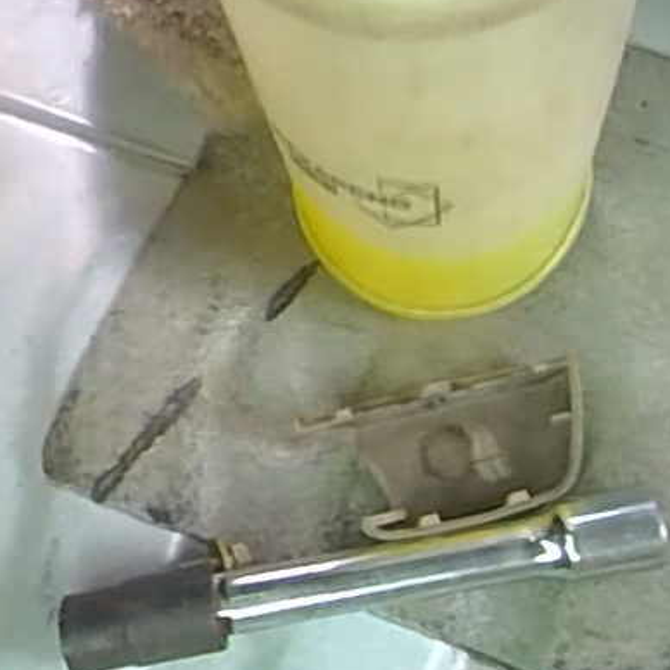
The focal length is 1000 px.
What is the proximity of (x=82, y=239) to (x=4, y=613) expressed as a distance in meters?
0.11

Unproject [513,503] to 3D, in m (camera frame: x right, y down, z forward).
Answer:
(0.045, 0.043, 0.253)

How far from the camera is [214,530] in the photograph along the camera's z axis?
27.2 centimetres

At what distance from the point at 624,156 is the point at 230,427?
0.477 ft

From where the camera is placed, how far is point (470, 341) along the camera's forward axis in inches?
11.37

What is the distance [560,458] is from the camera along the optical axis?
268mm

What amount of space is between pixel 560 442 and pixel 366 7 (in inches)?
5.93

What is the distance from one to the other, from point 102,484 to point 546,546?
0.390 ft

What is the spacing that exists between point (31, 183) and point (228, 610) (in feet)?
0.51

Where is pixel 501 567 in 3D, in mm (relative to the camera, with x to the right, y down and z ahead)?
(41, 58, 246)

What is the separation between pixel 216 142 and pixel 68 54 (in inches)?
2.31

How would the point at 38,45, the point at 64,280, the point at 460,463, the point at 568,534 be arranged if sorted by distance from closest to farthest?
1. the point at 568,534
2. the point at 460,463
3. the point at 64,280
4. the point at 38,45

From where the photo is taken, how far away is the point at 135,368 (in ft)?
0.93

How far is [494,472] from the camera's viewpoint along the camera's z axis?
271 millimetres

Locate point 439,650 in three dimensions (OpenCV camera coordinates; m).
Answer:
(0.027, 0.082, 0.258)

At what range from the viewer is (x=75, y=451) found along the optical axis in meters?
0.27

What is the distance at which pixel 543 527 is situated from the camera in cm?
24.7

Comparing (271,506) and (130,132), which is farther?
(130,132)

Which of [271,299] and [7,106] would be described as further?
[7,106]

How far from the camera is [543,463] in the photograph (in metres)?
0.27

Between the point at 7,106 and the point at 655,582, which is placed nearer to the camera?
the point at 655,582

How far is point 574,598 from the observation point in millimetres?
259

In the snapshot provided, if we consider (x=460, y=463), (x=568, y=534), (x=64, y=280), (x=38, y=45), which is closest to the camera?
(x=568, y=534)
